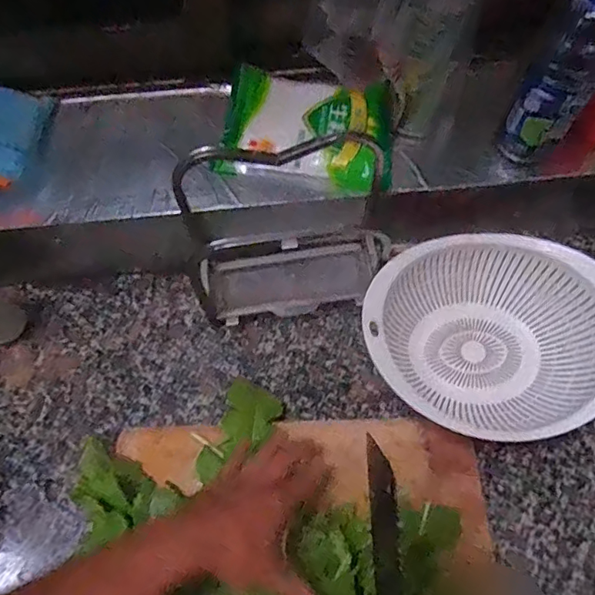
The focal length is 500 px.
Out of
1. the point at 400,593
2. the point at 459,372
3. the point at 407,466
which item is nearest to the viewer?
the point at 400,593

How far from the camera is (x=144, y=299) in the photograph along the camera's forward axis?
656 millimetres

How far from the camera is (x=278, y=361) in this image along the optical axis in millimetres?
615

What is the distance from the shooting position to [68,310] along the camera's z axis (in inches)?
25.58

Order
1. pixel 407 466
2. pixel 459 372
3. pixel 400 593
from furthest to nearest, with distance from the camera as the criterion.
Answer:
pixel 459 372
pixel 407 466
pixel 400 593

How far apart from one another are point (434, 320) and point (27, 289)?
0.540m

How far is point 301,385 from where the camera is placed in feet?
1.968

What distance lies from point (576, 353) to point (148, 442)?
48.6cm

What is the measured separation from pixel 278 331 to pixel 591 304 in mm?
357

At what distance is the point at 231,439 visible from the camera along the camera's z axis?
21.52 inches

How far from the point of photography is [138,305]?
65.3 centimetres

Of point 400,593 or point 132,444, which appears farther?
point 132,444

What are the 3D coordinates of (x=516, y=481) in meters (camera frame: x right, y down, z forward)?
(0.240, 0.202, 0.542)

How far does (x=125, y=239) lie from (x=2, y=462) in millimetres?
306

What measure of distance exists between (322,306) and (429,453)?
0.220m

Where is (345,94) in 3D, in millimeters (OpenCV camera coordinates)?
(57, -238, 583)

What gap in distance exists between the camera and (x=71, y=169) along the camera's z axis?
1.969 feet

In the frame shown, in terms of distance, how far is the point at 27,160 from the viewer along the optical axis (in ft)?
1.910

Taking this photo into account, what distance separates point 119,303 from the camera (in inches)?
25.78

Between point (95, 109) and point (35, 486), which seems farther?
point (95, 109)

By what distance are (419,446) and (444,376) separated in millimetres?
94

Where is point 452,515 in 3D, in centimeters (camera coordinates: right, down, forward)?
(15.9, 22.3, 50.8)

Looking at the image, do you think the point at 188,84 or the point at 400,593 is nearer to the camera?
the point at 400,593
